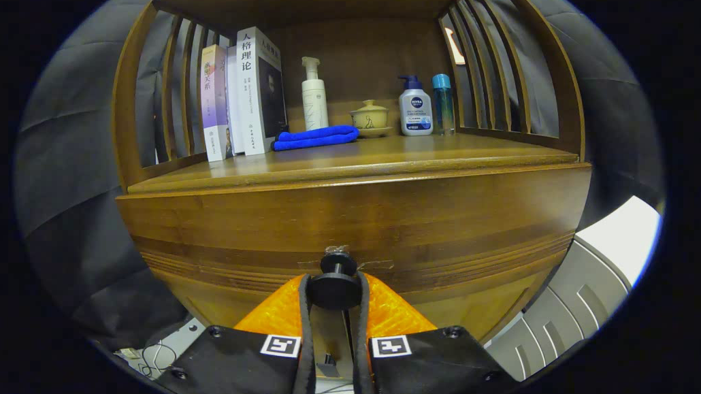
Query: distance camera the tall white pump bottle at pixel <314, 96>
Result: ~35 cm
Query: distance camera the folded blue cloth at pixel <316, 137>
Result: ~33 cm
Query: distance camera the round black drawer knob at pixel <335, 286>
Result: ~13 cm
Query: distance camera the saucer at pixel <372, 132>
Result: ~38 cm
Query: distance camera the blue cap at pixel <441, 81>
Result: ~34 cm
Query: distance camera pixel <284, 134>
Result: ~33 cm
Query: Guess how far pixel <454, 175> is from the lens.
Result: ~14 cm
